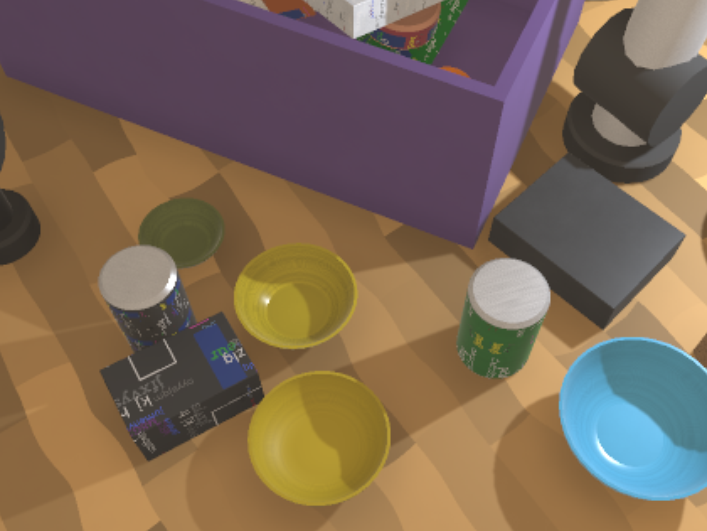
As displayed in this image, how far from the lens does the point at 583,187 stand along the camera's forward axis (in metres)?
0.845

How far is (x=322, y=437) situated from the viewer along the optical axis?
73.7cm

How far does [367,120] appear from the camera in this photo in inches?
30.20

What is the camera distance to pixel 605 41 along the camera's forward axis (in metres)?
0.826

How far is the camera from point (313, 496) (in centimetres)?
69.7

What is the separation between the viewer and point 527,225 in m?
0.819

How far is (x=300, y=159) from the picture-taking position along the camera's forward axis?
86.5 centimetres

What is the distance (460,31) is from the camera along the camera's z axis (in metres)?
1.036

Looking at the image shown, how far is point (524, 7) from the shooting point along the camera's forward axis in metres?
1.058
